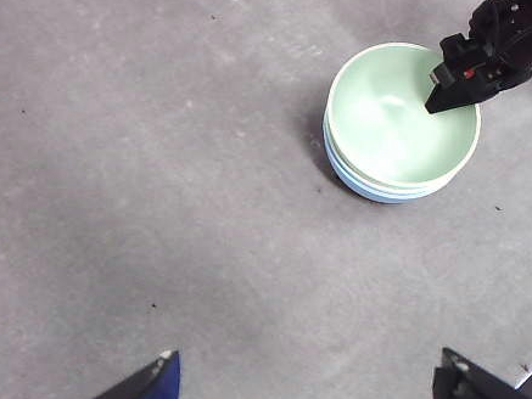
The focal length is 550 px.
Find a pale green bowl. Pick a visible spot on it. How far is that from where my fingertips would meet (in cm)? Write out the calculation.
Where the fingertips would meet: at (309, 369), depth ≈ 13.3 cm
Pale green bowl: at (399, 146), depth ≈ 54.8 cm
Ahead = object depth − fingertip depth = 54.8 − 13.3 = 41.5 cm
Right of the fingertips ≈ 9.0 cm
Down from the fingertips ≈ -13.7 cm
Straight-line distance = √(ahead² + right² + down²) = √(41.5² + 9.0² + (-13.7)²) = 44.6 cm
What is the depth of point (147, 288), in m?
0.48
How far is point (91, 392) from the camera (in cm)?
43.8
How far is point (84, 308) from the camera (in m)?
0.47
